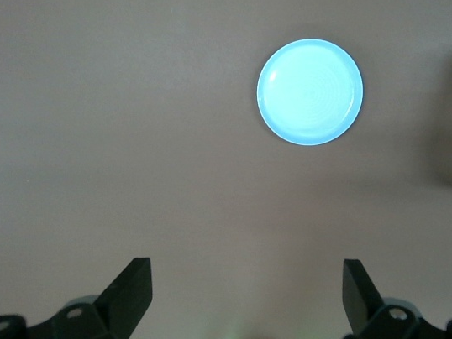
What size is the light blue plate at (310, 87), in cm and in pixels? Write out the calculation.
Actual span ≈ 18.6 cm
Opposite edges: (310, 39), (310, 144)
Span in pixels = 144 − 39 = 105 px
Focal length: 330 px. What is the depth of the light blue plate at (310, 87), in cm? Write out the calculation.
Depth = focal length × actual span ÷ span in pixels = 330 × 18.6 ÷ 105 = 58.5 cm
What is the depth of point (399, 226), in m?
0.628
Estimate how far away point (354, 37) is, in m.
0.569
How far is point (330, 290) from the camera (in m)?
0.667
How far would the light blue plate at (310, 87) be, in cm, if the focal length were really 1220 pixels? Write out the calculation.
Depth = focal length × actual span ÷ span in pixels = 1220 × 18.6 ÷ 105 = 216.1 cm
